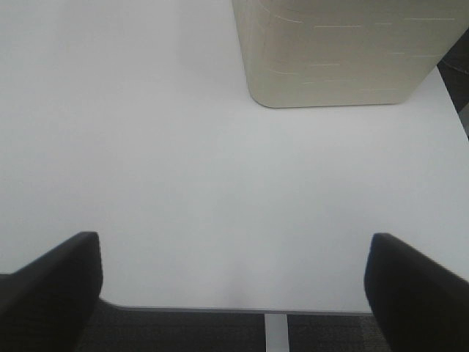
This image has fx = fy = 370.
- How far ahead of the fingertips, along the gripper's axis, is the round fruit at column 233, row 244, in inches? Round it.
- Not in this picture
